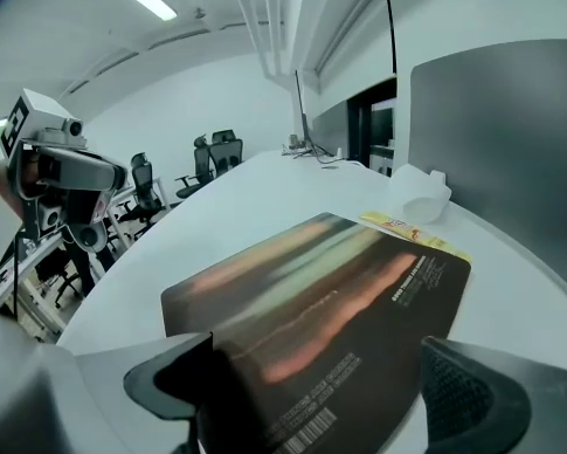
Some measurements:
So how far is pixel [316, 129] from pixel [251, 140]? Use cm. Around 224.5 cm.
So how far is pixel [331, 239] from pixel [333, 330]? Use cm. Around 11.4 cm.
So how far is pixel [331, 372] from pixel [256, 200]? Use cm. Around 34.9 cm.
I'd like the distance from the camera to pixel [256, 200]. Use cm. Around 38.5 cm.
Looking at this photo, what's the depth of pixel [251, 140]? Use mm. About 3089 mm.
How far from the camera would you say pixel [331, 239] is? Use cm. That's 19.7 cm.
